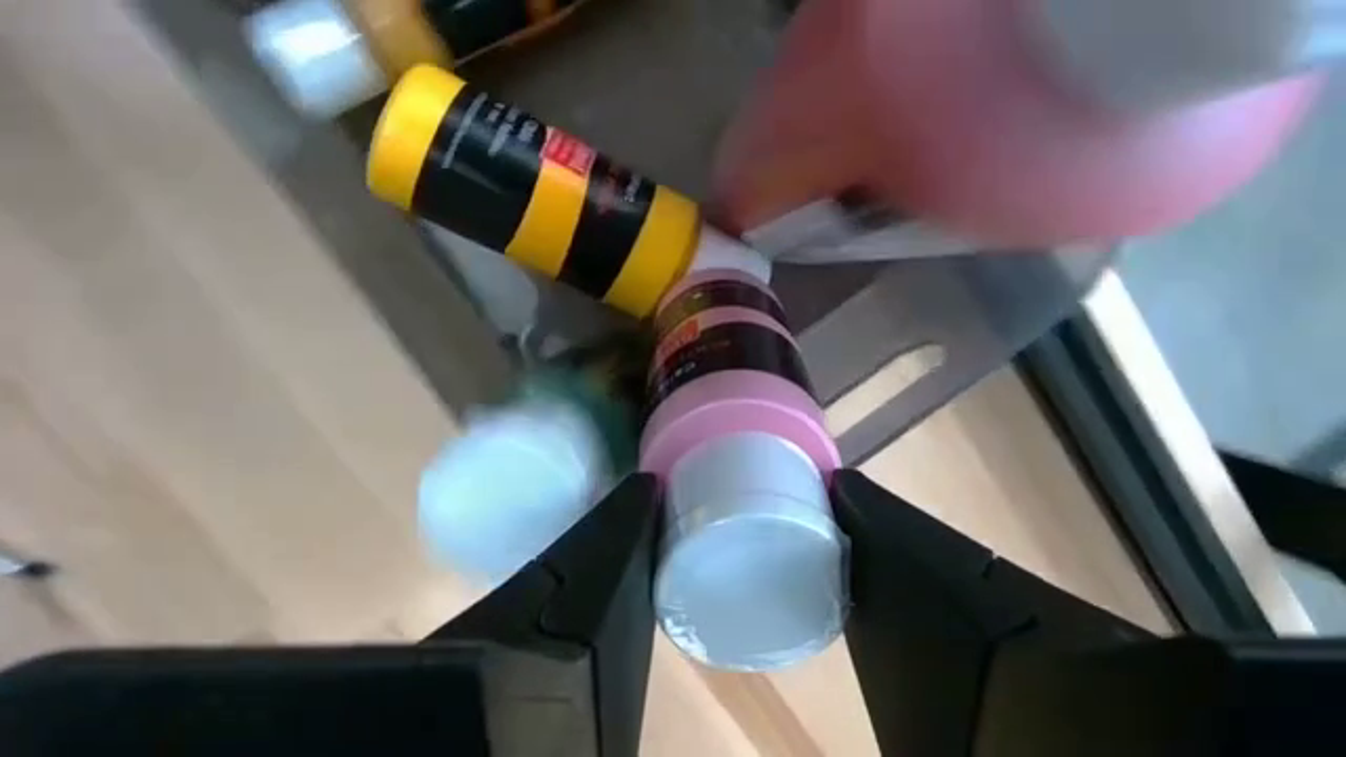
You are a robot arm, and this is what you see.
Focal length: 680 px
The real-world length of the white cap at column 749, row 579 comes to approximately 0.032m.
For the white cap at column 749, row 579, the width is 0.023m.
The true width of the pink paint bottle at column 737, row 442 is 0.028m.
Straight-line distance, the pink paint bottle at column 737, row 442 to the white cap at column 749, row 579: 0.020m.
